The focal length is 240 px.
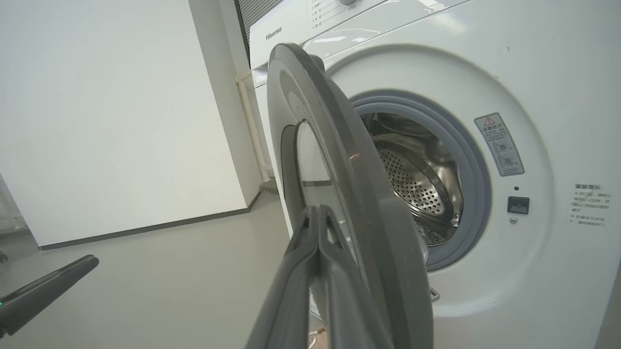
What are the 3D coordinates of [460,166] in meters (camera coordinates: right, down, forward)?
(0.200, -0.008, 0.312)

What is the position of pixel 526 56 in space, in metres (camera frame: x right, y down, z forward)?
(0.213, -0.114, 0.222)

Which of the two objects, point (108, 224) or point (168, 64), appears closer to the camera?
point (168, 64)

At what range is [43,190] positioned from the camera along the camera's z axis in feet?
4.868

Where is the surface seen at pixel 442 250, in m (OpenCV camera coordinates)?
(0.207, 0.120, 0.366)

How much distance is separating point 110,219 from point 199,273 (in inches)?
38.93

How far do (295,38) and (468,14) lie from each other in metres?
0.277

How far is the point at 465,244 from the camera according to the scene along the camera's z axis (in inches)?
13.20

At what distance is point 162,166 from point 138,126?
0.281 metres

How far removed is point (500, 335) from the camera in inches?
12.47

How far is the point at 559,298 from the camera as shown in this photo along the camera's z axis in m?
0.256

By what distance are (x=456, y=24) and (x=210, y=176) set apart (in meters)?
1.582

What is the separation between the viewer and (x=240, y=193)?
1.646 meters

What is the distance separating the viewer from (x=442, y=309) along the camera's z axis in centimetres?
38.4

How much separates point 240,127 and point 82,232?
1.301 meters

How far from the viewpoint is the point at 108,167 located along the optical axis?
147.2 cm

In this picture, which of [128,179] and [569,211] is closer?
[569,211]

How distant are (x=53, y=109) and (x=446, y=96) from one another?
1.982 metres

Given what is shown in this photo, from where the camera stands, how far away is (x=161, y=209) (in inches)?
62.84

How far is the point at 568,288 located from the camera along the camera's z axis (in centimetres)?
24.6

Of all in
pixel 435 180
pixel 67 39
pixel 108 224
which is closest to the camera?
pixel 435 180

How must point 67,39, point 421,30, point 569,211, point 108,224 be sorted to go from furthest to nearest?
point 108,224
point 67,39
point 421,30
point 569,211

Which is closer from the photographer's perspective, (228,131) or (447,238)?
(447,238)
